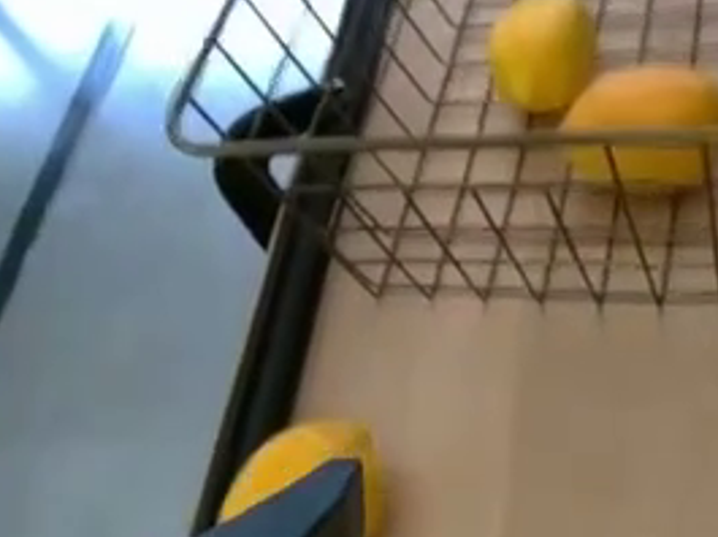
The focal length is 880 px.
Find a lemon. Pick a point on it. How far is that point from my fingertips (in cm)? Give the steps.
Where the fingertips would meet: pixel (574, 493), depth ≈ 11.0 cm
Lemon: pixel (543, 33), depth ≈ 40.1 cm
Ahead = object depth − fingertip depth = 40.1 − 11.0 = 29.1 cm
Right of the fingertips ≈ 1.3 cm
Down from the fingertips ≈ -15.9 cm
Total distance = √(ahead² + right² + down²) = √(29.1² + 1.3² + (-15.9)²) = 33.2 cm
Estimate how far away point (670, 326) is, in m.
0.352
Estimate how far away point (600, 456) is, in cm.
33.1
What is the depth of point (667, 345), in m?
0.348
